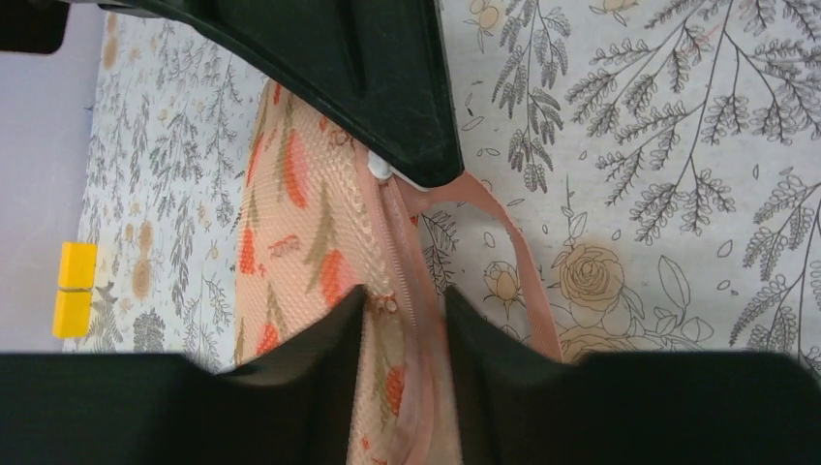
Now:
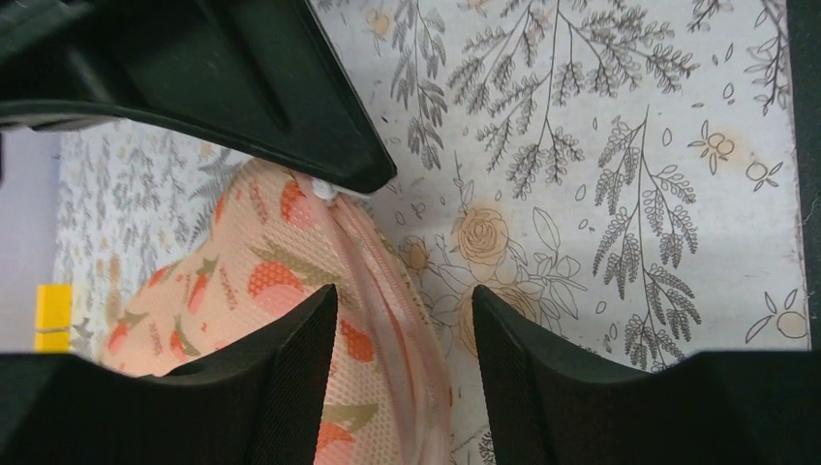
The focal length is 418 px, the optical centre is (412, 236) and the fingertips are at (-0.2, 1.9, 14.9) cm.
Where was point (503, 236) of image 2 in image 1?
[618, 282]
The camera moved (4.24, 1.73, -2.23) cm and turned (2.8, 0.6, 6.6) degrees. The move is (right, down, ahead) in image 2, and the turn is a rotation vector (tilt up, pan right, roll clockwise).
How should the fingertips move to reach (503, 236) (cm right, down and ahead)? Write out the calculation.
In image 1: (618, 282)
Lens distortion: small
With the camera's turn undone = (618, 282) rotated by (-2.8, -0.6, -6.6) degrees = (619, 279)
Disparity in x = 619 - 503 = 116 px
Pixels from centre = 619 - 412 = 207 px
Depth = (focal length * move right - pixels from centre * move ahead) / disparity = (418 * 4.24 - 207 * (-2.23)) / 116 = (1772.32 - (-461.61)) / 116 = 2233.93 / 116 = 19.3 cm
Right of the camera = (x - centre x) * depth / focal length = (503 - 412) * 19.3 / 418 = 4.2 cm
Down from the camera = (y - centre y) * depth / focal length = (236 - 236) * 19.3 / 418 = 0.0 cm
Offset = (right, down, depth) - fingertips = (4.2, 0.0, 19.3) - (-0.2, 1.9, 14.9) = (4.4, -1.9, 4.4) cm
Is that point where the fingertips would close? no
